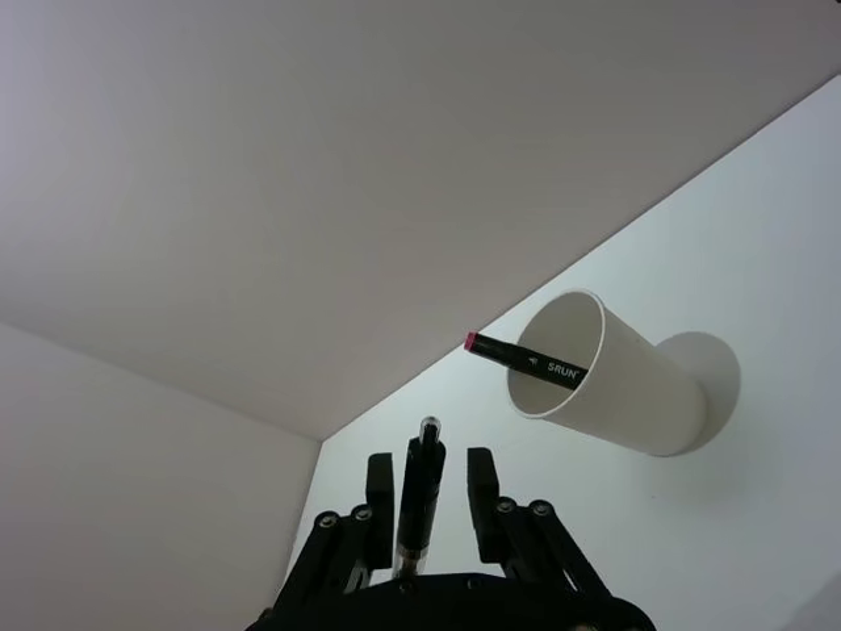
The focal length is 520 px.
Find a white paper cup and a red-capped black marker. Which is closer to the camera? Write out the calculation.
White paper cup: pixel (635, 401), depth ≈ 30.5 cm
Red-capped black marker: pixel (530, 362), depth ≈ 34.5 cm
Comparison: 30.5 < 34.5
Closer: white paper cup
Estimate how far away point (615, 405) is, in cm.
30.3
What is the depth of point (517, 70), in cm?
40.1
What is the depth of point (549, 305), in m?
0.349
